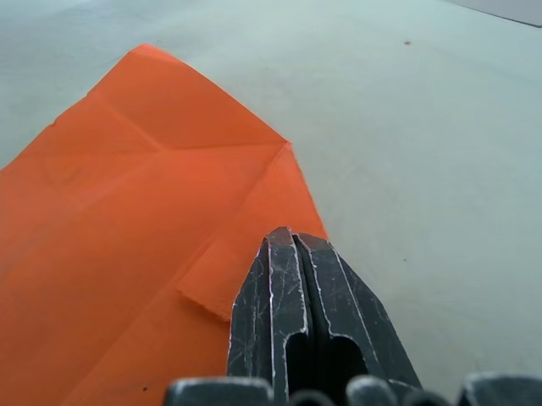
### Of pixel (489, 329) and pixel (259, 182), which one is farther from the camera?
Pixel (259, 182)

### How far are pixel (50, 171) and pixel (198, 264) from each other in millimeters?
81mm

### How much farther off is pixel (71, 197) than pixel (461, 304) in millimeters?
31mm

### Pixel (82, 191) closer than 200mm to the lens?
Yep

### Tell me how far into the scene pixel (198, 264) sits, measured from the camera. [millimeters]
105mm

### Measure how far pixel (259, 182) and pixel (461, 304) are from each other. [millimeters]
77mm

### What's the range from the camera to pixel (50, 171) in millimeters?
135mm

